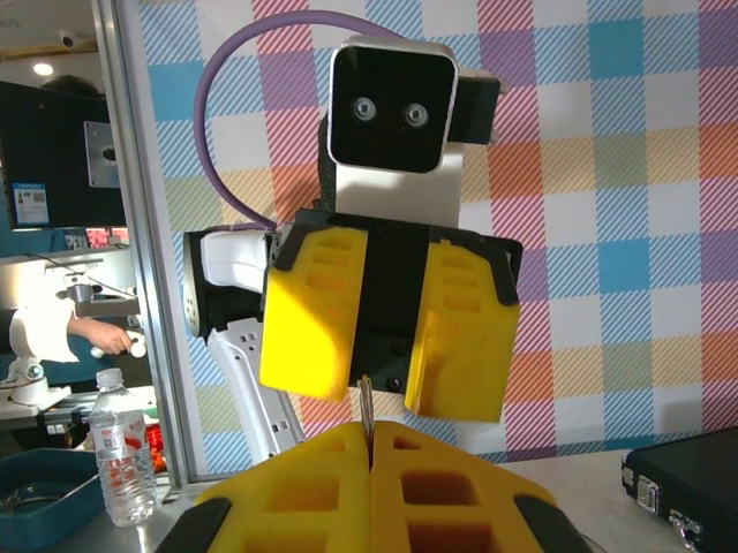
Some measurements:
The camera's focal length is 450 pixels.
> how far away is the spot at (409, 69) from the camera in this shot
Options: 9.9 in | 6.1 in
6.1 in
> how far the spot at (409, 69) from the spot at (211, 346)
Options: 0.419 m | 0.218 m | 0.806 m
0.419 m
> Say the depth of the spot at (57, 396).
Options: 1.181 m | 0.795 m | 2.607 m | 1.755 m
1.181 m
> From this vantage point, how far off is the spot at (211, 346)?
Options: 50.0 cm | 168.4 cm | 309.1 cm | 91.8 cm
50.0 cm
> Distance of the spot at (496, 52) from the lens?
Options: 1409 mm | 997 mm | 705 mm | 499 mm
705 mm
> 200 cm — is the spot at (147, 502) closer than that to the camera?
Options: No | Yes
Yes
